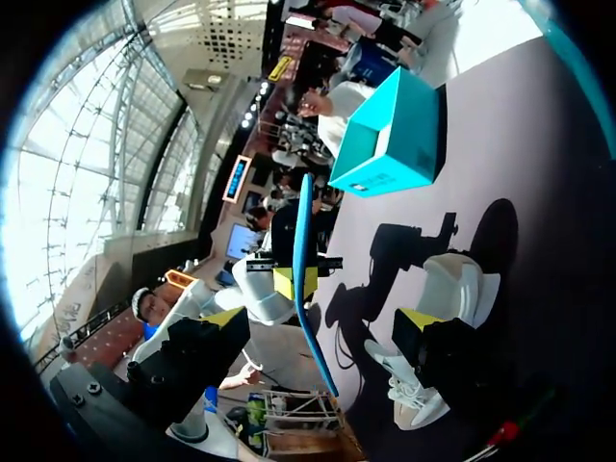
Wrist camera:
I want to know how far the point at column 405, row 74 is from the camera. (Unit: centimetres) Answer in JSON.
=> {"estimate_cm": 35.9}
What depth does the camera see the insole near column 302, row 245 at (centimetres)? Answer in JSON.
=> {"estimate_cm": 16.2}
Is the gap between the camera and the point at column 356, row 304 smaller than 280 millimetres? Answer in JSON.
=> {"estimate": false}
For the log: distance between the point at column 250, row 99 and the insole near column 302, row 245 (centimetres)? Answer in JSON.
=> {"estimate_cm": 693.9}
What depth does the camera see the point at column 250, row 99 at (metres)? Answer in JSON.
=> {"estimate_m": 5.073}
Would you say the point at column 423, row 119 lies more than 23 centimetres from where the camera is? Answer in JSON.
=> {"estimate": true}
